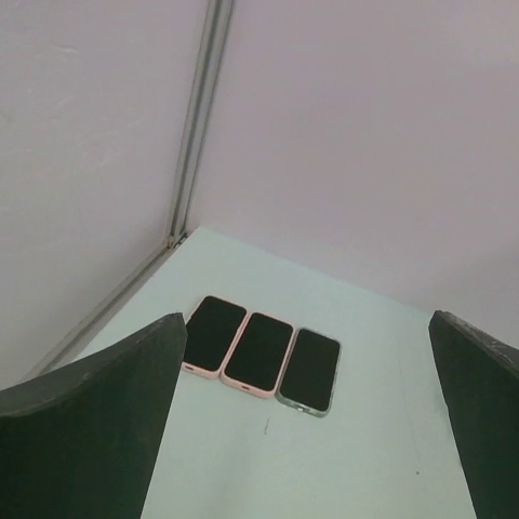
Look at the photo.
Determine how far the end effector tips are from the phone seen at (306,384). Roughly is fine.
The fingertips are 0.45 m from the phone seen at (306,384).
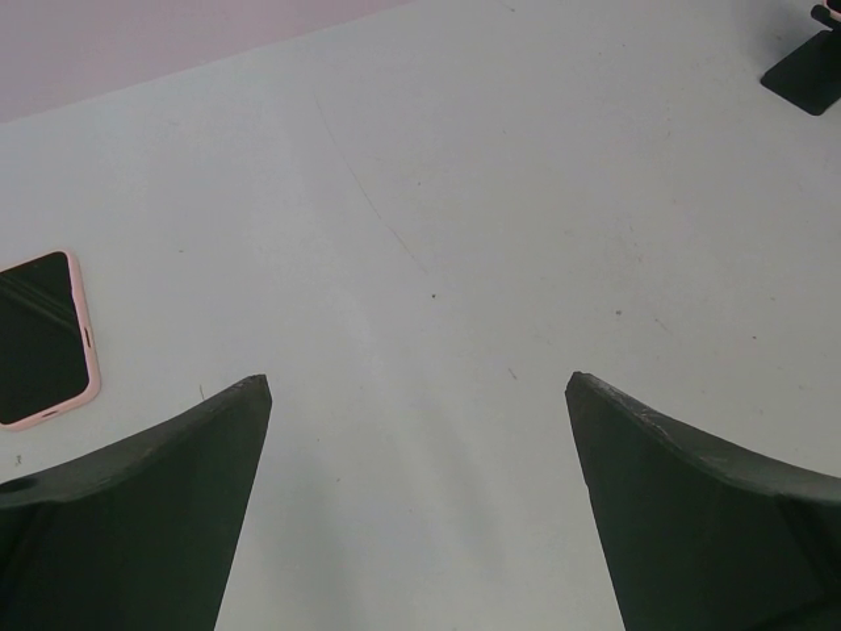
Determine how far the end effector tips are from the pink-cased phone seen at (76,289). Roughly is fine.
The fingertips are 0.40 m from the pink-cased phone seen at (76,289).
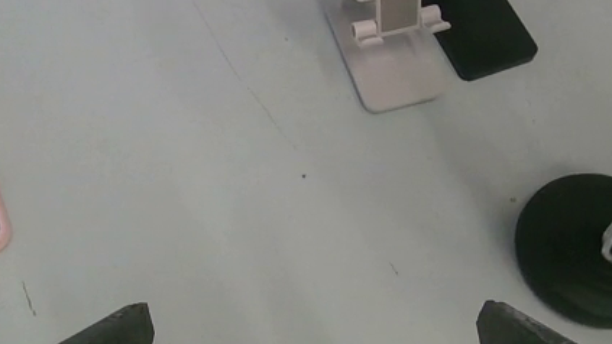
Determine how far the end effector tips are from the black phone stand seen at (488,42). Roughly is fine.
The fingertips are 0.37 m from the black phone stand seen at (488,42).
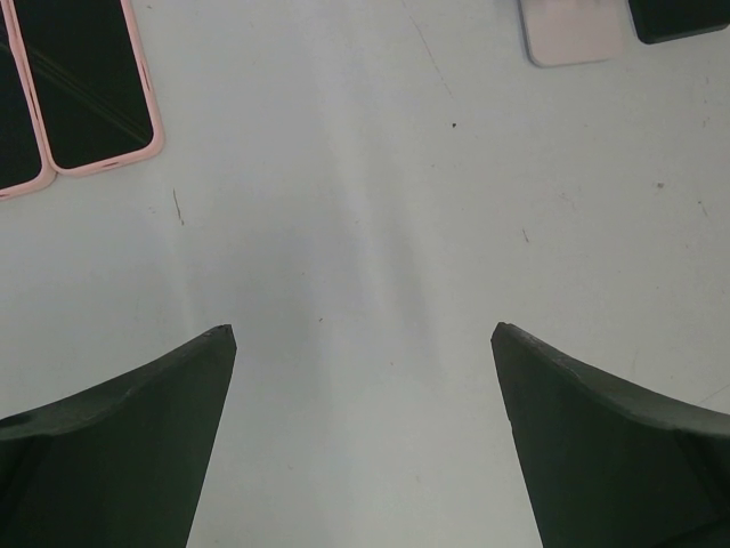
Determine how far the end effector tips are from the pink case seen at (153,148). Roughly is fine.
The fingertips are 0.23 m from the pink case seen at (153,148).
